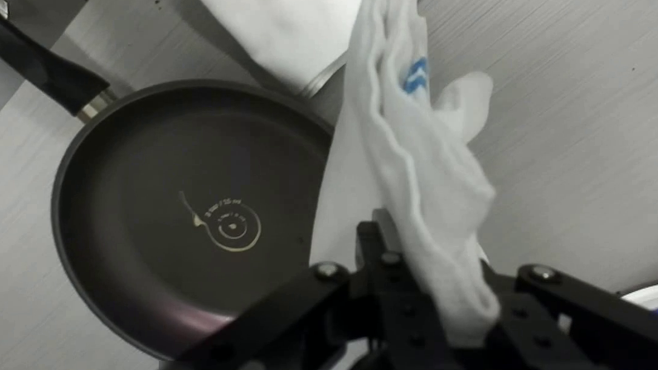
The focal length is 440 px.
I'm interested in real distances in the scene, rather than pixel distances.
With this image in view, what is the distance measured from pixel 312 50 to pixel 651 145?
0.327 meters

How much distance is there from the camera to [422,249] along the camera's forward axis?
0.132 meters

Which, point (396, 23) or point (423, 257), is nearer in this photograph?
point (423, 257)

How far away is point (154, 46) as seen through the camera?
398mm

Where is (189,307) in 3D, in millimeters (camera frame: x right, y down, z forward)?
(-157, 139, 495)

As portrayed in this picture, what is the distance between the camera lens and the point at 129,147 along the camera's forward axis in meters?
0.422

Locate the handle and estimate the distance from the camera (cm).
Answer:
(21, 51), 32.7 cm

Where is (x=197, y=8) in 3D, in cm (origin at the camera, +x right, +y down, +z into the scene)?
(-11.4, -15.3, 38.5)

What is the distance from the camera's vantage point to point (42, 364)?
0.556 m

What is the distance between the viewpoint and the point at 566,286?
0.389ft

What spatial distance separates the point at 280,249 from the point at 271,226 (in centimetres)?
2.9

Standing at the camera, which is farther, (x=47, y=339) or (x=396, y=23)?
(x=47, y=339)

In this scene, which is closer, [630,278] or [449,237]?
[449,237]

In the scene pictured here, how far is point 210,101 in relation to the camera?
393mm

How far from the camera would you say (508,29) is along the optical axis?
38.3cm

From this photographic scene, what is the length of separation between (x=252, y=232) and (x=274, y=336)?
377 mm

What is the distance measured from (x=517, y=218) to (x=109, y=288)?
0.429 meters

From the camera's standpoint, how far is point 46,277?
1.648 feet

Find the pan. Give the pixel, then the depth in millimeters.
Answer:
[185, 177], 439 millimeters
